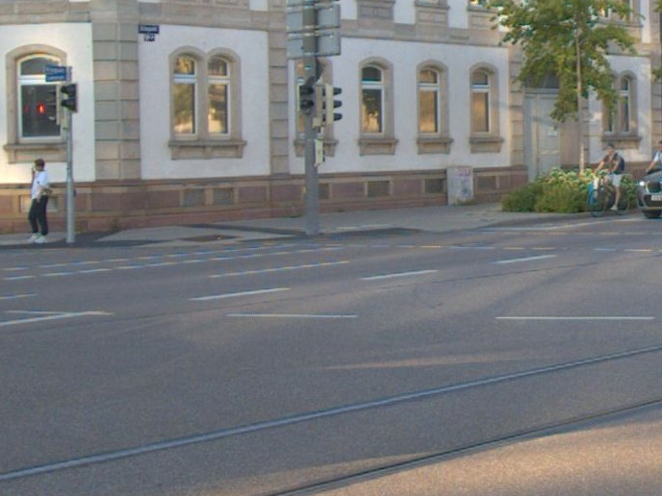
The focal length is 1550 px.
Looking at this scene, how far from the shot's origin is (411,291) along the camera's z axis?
57.9 feet

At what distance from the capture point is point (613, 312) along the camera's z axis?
46.9 feet

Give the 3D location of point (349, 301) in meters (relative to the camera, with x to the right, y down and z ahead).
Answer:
(0.20, 0.54, 16.82)

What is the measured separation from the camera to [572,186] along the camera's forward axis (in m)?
40.6

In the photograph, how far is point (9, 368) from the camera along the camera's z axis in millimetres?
12271

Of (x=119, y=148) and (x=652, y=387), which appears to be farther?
(x=119, y=148)

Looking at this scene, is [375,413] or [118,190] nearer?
[375,413]

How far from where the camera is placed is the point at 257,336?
45.0ft

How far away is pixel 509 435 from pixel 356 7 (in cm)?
3383

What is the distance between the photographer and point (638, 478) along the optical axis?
705 cm

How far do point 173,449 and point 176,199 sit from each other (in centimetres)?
2840

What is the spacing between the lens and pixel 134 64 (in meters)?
35.6

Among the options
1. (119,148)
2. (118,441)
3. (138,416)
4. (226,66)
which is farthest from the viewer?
(226,66)

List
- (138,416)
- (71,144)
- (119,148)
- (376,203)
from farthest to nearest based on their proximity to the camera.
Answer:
(376,203) > (119,148) > (71,144) > (138,416)

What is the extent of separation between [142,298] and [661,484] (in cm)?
1262

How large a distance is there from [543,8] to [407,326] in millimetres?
27565

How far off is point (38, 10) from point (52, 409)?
26.8 m

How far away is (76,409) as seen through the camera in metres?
10.0

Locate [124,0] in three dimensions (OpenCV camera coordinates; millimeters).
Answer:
(-4597, -5284, 35359)

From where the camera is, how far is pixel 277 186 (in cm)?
3893

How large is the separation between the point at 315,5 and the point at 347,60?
712cm

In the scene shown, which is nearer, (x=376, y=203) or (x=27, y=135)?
(x=27, y=135)

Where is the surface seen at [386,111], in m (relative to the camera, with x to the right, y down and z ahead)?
(1.50, -3.54, 42.57)
